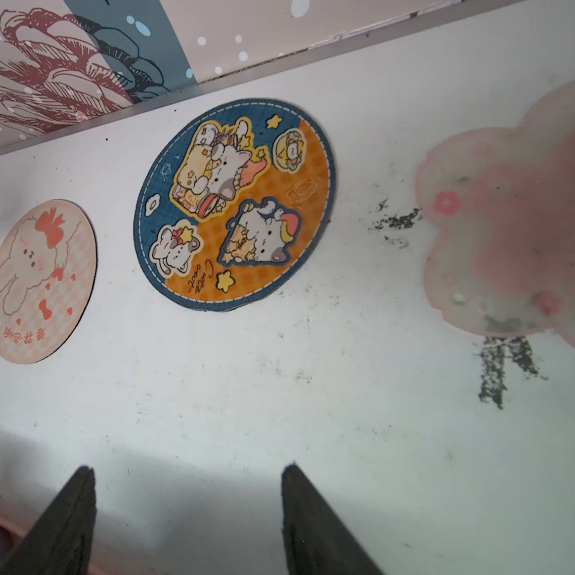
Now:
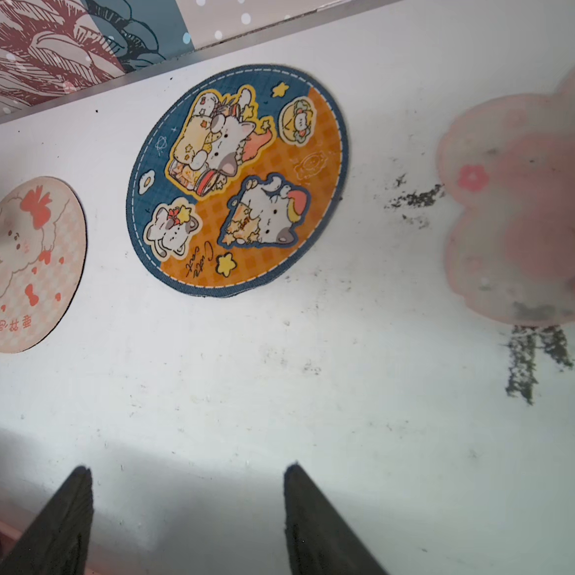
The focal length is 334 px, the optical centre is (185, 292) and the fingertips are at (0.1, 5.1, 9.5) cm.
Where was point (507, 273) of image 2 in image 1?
[478, 289]
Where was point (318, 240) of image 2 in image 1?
[309, 258]
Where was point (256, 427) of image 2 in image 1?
[253, 432]
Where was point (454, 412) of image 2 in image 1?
[433, 416]
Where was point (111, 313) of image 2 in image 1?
[119, 326]
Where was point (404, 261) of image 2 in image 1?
[386, 278]
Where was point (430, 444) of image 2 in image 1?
[412, 446]
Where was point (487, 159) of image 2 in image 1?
[460, 186]
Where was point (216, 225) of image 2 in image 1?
[216, 244]
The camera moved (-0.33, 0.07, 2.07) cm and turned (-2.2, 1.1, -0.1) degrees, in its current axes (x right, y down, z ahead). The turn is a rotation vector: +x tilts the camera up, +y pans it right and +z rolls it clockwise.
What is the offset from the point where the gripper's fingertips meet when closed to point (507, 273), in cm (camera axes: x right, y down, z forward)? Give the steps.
Same point in image 1: (478, 289)
Lens distortion: small
With the camera's turn undone = (478, 289) rotated by (2.2, -1.1, 0.1) degrees = (467, 277)
Shift in x = 467 − 507 = -40 px
Pixels from centre = 467 − 185 = 282 px
Depth = (focal length × move right − pixels from centre × move ahead) ÷ shift = (334 × (-0.33) − 282 × 2.07) ÷ (-40) = (-110.22 − 583.74) ÷ (-40) = -693.96 ÷ (-40) = 17.3 cm
Right of the camera = (x − centre x) × depth ÷ focal length = (507 − 185) × 17.3 ÷ 334 = 16.7 cm
Down from the camera = (y − centre y) × depth ÷ focal length = (273 − 292) × 17.3 ÷ 334 = -1.0 cm
Offset = (right, down, depth) − fingertips = (16.7, -1.0, 17.3) − (0.1, 5.1, 9.5) = (16.6, -6.1, 7.8) cm
If I closed now, would that point be between the fingertips? no
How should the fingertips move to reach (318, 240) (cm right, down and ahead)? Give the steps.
Same point in image 1: (309, 258)
Lens distortion: small
With the camera's turn undone = (309, 258) rotated by (2.2, -1.1, 0.1) degrees = (302, 245)
Shift in x = 302 − 318 = -16 px
Pixels from centre = 302 − 185 = 117 px
Depth = (focal length × move right − pixels from centre × move ahead) ÷ shift = (334 × (-0.33) − 117 × 2.07) ÷ (-16) = (-110.22 − 242.19) ÷ (-16) = -352.41 ÷ (-16) = 22.0 cm
Right of the camera ≈ 8.8 cm
Down from the camera ≈ -3.2 cm
Offset = (right, down, depth) − fingertips = (8.8, -3.2, 22.0) − (0.1, 5.1, 9.5) = (8.7, -8.3, 12.5) cm
If I closed now, would that point be between the fingertips? no
